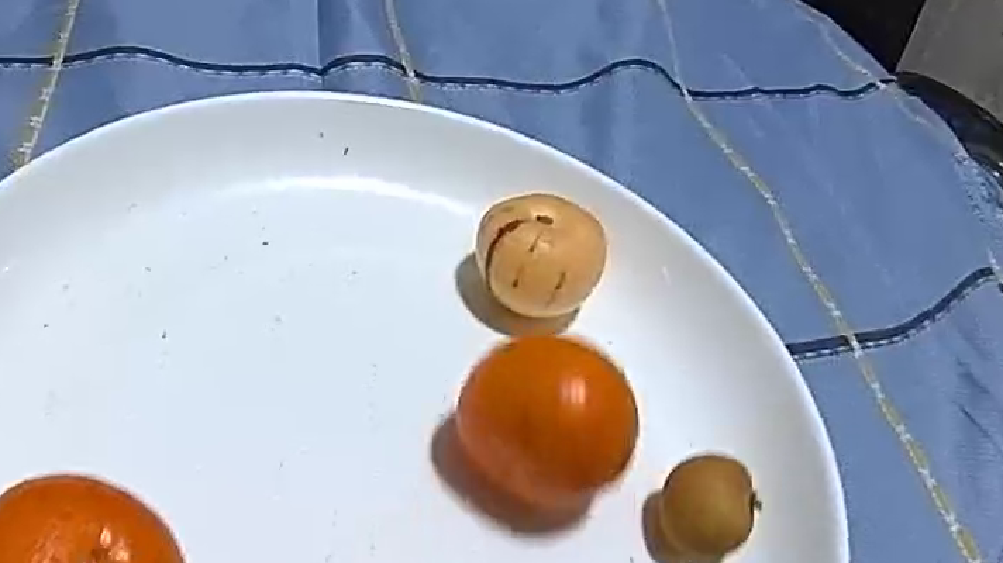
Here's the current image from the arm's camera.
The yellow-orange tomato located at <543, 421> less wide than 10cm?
yes
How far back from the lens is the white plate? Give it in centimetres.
25.2cm.
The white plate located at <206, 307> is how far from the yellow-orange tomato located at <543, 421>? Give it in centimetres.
~10.7cm
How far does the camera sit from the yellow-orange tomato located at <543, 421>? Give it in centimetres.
About 20.3cm from the camera.
